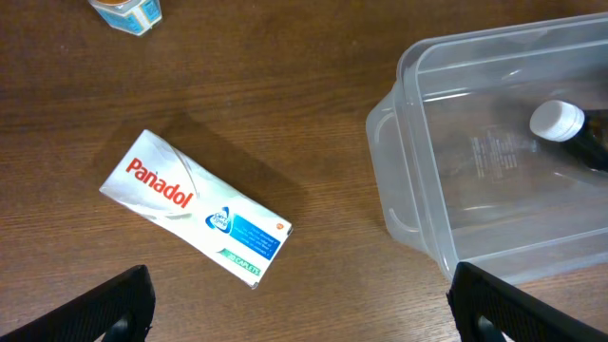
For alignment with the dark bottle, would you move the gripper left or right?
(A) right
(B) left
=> (A)
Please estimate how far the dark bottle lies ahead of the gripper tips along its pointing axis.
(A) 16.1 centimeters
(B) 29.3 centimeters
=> (A)
